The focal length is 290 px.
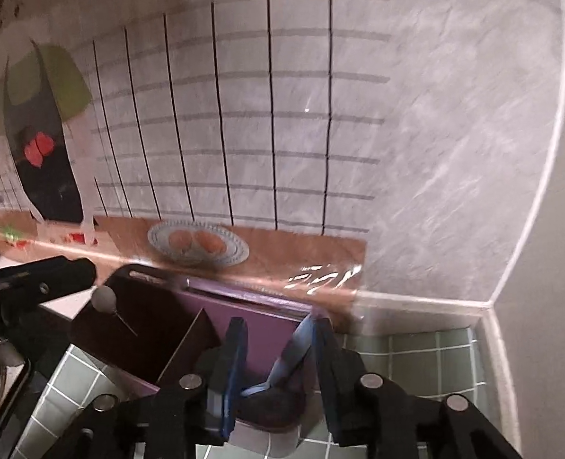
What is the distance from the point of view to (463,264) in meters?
0.228

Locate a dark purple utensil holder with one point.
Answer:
[252, 322]

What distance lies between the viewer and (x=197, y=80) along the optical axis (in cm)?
19.4

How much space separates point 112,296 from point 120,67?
0.193 metres

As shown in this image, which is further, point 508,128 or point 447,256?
point 447,256

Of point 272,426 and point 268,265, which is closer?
point 272,426

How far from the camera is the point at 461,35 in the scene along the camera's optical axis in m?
0.134

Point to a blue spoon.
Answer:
(293, 356)

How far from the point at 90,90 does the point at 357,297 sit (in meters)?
0.330

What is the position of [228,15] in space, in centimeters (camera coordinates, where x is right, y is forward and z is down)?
(-3.7, 16.2, -15.1)

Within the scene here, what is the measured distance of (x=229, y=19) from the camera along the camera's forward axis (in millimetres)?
164

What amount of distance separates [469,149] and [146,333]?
308 millimetres

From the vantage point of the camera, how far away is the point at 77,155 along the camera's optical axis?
25.7cm

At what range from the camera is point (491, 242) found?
0.683 ft

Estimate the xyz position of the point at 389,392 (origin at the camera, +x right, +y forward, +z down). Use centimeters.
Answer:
(3.1, 7.0, 4.6)

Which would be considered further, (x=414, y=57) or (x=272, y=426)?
(x=414, y=57)

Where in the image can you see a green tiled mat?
(423,351)

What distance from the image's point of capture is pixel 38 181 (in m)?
0.294

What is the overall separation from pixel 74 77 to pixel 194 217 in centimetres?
19.8

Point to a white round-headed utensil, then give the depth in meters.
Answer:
[104, 300], 0.192 meters

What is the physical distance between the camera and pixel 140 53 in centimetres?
18.6
